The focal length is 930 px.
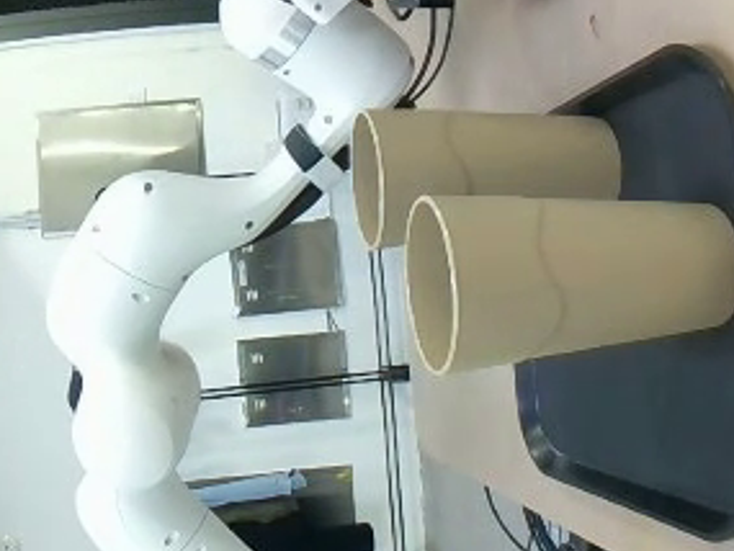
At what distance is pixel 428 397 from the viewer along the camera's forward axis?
3.578 ft

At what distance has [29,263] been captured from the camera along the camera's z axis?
445.5 cm

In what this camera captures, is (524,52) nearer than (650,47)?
No

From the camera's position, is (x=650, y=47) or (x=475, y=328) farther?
(x=650, y=47)

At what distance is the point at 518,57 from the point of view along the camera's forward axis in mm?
725

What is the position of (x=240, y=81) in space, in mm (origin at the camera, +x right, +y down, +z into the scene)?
(-629, -1002, 4719)

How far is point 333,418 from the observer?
14.185 feet

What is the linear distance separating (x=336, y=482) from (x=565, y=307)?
3.974 m

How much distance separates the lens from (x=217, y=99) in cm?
468.9

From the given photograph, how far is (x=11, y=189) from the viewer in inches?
176.17

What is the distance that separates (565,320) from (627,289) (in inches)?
1.39

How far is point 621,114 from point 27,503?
4.350 m

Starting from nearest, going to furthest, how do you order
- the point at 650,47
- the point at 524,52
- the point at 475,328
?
the point at 475,328, the point at 650,47, the point at 524,52

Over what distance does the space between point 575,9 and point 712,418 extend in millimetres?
292

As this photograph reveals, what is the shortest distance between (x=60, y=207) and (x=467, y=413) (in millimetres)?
3903

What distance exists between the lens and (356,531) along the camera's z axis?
3.994 meters

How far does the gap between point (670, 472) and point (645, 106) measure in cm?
21.6

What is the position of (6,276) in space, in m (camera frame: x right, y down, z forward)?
(-1.779, -0.019, 4.427)

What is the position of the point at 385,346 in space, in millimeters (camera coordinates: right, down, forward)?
(87, 329, 4403)

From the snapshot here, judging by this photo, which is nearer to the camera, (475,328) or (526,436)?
(475,328)

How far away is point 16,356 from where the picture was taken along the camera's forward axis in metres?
4.395

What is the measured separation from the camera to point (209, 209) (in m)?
0.804

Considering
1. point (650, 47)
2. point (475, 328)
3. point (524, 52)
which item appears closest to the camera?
point (475, 328)
